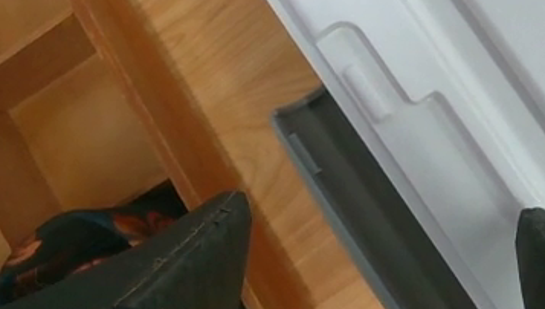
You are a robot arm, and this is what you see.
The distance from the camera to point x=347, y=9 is 0.15 m.
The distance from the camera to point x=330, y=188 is 0.16 m.
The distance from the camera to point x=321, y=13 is 0.16 m.
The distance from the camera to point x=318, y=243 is 0.32 m.
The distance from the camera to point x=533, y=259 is 0.13 m.
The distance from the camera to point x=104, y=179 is 0.35 m.
